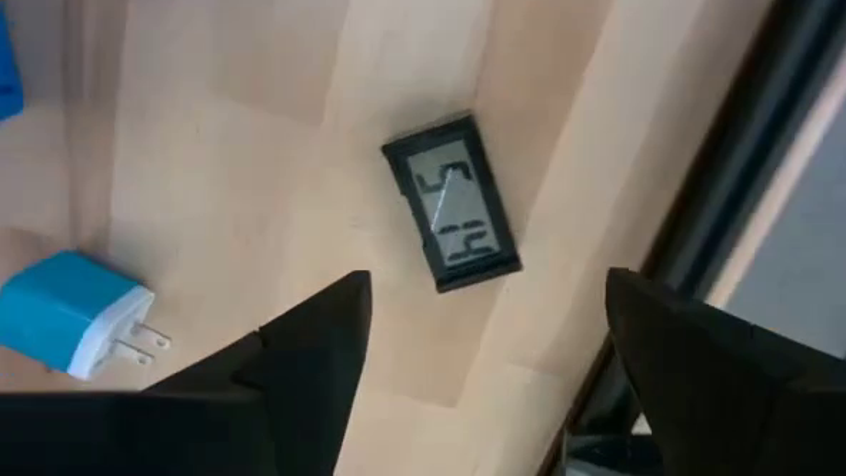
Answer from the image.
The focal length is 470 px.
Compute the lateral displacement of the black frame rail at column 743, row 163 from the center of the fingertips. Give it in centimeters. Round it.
right 10 centimeters
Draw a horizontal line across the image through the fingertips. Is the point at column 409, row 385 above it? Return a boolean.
false
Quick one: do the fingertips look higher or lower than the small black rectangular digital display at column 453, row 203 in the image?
lower
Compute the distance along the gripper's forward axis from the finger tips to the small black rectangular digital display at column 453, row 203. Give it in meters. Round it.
0.07 meters
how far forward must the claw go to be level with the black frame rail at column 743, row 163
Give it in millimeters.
72 millimeters
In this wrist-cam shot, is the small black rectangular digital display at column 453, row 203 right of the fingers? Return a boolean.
false
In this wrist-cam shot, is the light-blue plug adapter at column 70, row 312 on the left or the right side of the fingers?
left
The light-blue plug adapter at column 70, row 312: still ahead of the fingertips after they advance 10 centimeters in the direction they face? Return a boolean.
false
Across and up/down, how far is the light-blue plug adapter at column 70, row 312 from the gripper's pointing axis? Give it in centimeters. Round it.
left 15 centimeters / down 4 centimeters
